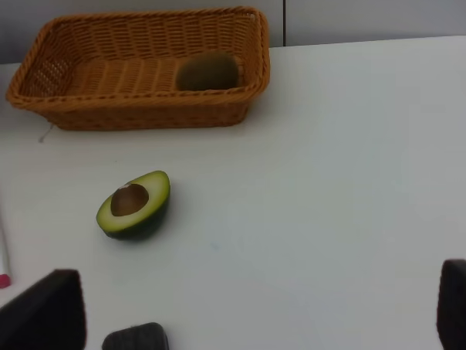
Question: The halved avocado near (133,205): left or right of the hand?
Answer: Left

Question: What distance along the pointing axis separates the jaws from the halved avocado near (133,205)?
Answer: Roughly 29.4 centimetres

